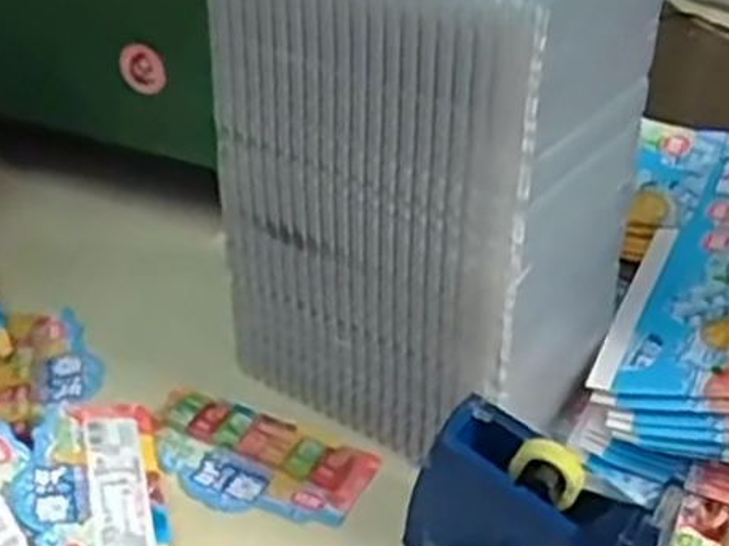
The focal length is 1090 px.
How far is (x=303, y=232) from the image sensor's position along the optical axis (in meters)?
0.618

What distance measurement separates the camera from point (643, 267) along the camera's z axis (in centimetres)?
79.8

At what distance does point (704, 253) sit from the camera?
2.534 feet

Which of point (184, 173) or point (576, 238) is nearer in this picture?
point (576, 238)

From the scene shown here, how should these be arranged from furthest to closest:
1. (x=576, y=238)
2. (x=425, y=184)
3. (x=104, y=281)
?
(x=104, y=281)
(x=576, y=238)
(x=425, y=184)

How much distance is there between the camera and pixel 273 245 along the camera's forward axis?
2.092 ft

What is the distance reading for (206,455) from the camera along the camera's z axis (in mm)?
663

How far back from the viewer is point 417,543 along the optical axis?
23.58 inches

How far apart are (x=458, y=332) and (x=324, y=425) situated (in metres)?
0.152

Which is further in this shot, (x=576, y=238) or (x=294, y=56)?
(x=576, y=238)

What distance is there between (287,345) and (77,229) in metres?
0.275

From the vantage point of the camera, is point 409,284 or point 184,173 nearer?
point 409,284

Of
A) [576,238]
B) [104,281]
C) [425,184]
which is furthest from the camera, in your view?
[104,281]

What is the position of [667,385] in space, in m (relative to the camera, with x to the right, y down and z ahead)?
(0.182, 0.068, 0.649)

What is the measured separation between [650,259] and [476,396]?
27.9cm

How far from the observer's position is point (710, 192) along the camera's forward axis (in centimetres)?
83.8

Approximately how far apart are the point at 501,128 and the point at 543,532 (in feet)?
0.673

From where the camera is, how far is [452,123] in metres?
0.523

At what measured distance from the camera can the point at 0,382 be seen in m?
0.698

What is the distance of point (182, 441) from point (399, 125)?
0.830 ft

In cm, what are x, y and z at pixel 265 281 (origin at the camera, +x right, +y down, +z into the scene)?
(-5.9, 0.5, 65.8)

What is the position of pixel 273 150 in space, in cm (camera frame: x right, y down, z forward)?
(-5.0, -6.7, 60.2)

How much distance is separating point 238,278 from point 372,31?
207 mm
